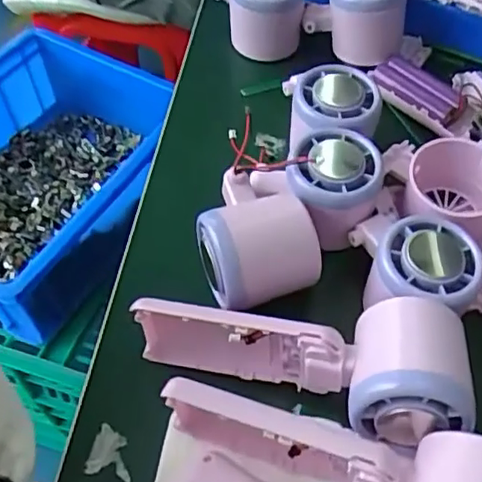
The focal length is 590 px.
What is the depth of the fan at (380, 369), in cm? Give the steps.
Opposite edges: (144, 356), (468, 356)
Physical size ≈ 16.0 cm
Size in the image = 468 − 144 = 324 px
Distance from the camera = focal length × physical size / size in the image = 590 × 16.0 / 324 = 29.1 cm
